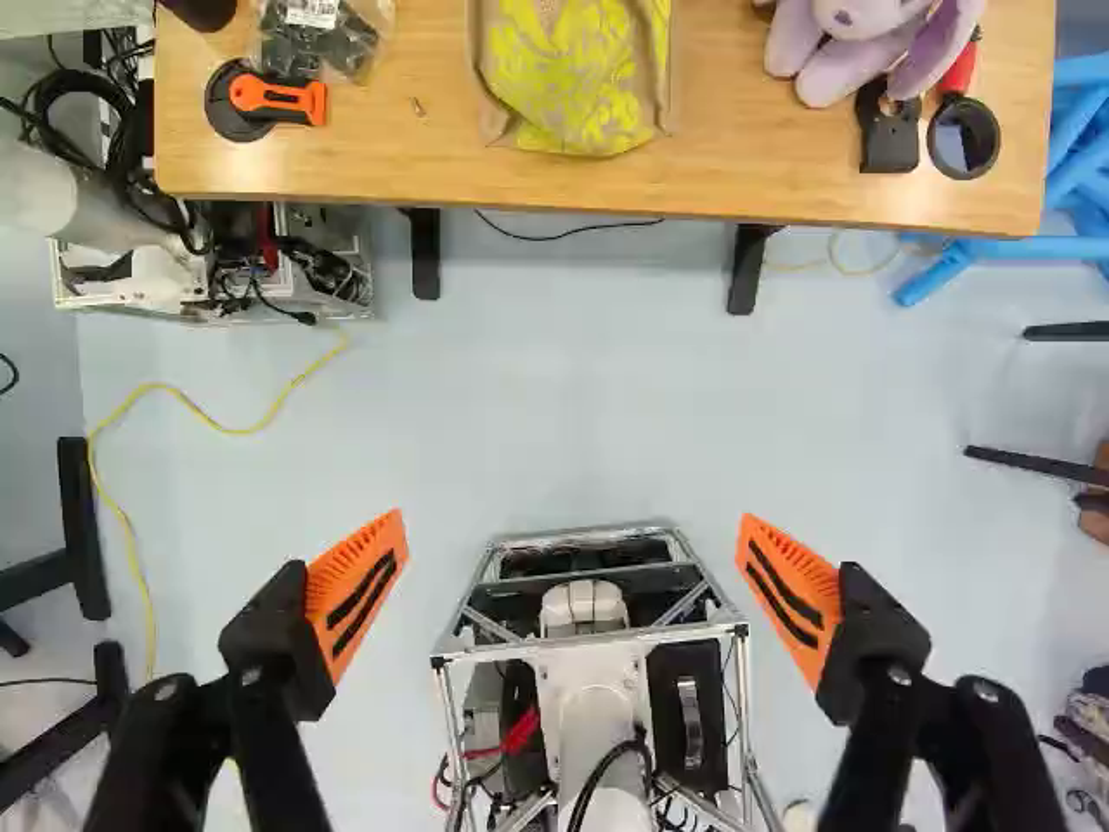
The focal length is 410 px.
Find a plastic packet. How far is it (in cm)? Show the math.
Location: (305, 35)
Edges: (259, 40), (383, 40)
Size in pixels = 383 - 259 = 124 px
True size ~ 13.9 cm
Depth = focal length * true size / size in pixels = 410 * 13.9 / 124 = 46.0 cm
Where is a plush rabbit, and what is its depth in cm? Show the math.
Location: (872, 33)
Edges: (766, 53), (959, 53)
Size in pixels = 959 - 766 = 193 px
True size ~ 17.6 cm
Depth = focal length * true size / size in pixels = 410 * 17.6 / 193 = 37.4 cm
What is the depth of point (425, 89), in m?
0.460
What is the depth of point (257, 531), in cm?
125.0
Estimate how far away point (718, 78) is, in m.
0.460
